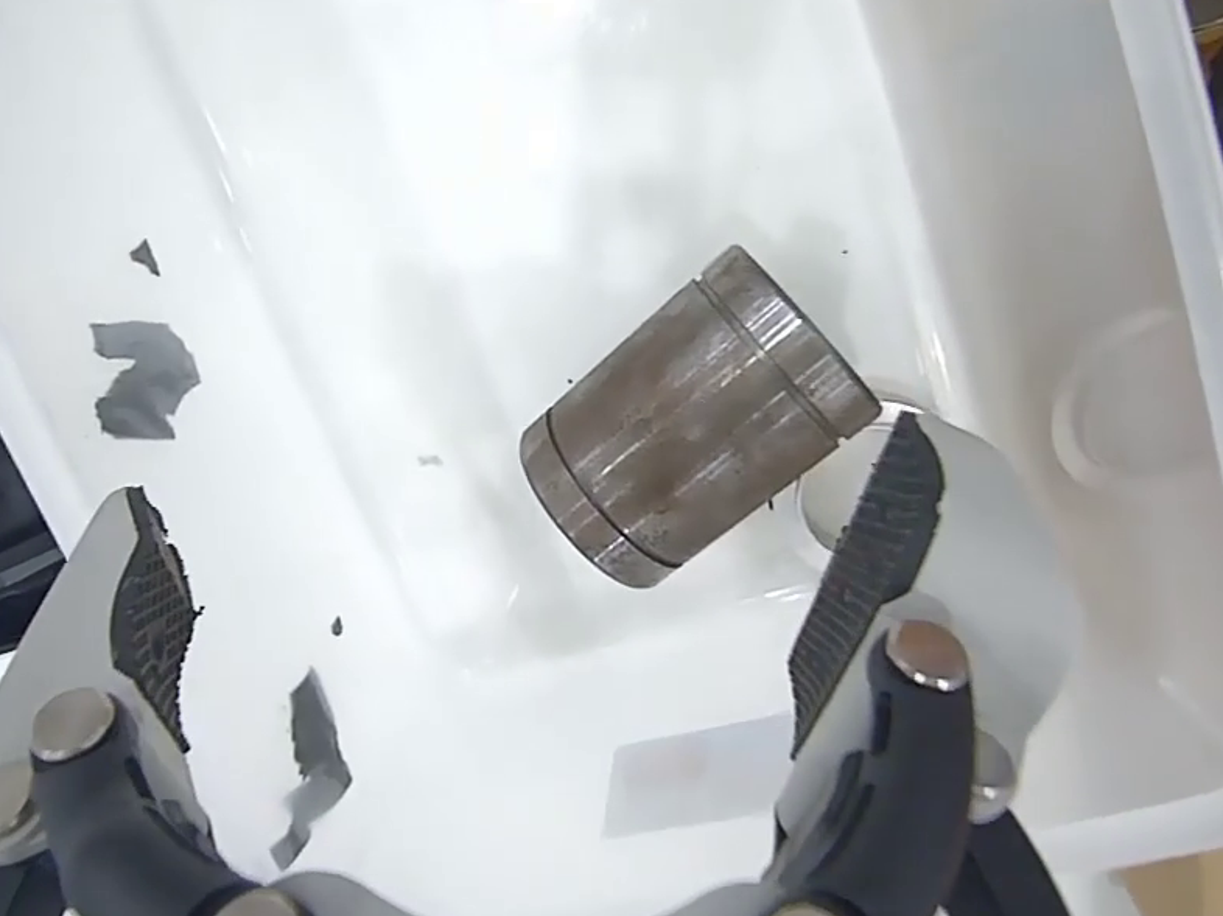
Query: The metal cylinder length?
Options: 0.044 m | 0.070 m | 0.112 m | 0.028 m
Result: 0.070 m
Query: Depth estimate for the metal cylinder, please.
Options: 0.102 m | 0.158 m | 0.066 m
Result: 0.158 m
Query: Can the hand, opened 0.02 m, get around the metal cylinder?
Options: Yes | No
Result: No
